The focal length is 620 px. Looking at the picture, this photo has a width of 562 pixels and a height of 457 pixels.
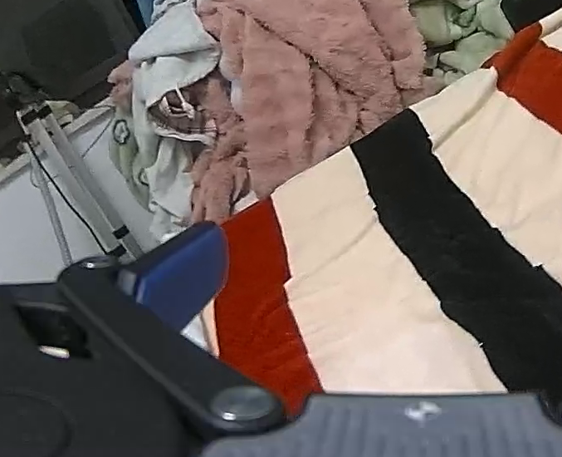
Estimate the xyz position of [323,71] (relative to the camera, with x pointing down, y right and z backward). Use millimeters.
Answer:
(-319, 84, -1226)

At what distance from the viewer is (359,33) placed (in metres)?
1.227

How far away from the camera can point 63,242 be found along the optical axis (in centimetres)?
162.9

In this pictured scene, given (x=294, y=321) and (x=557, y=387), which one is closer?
(x=557, y=387)

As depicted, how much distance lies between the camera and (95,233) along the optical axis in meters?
1.722

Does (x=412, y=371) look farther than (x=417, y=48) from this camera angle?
No

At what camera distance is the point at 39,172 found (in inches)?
63.15

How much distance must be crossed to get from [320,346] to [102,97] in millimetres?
1573

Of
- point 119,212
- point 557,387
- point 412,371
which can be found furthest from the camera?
point 119,212

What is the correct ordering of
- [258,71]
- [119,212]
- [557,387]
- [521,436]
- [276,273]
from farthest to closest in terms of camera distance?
[119,212]
[258,71]
[276,273]
[557,387]
[521,436]

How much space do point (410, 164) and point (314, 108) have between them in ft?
1.909

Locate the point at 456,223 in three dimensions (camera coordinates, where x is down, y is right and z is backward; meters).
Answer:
(-0.003, 0.153, -0.526)

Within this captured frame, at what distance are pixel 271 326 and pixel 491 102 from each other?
35.3 centimetres

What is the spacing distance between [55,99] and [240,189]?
88.4 centimetres

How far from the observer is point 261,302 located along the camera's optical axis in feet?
1.944

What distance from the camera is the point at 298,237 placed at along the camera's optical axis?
664 millimetres

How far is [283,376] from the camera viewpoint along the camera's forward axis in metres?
0.474

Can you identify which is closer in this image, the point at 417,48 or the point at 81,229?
the point at 417,48

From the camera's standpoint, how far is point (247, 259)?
2.267 ft

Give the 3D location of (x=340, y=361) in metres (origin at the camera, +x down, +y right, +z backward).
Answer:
(0.101, 0.041, -0.457)

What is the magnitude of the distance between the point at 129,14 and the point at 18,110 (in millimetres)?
549

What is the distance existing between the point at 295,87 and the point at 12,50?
1.163 metres

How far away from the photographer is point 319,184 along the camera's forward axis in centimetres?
72.3
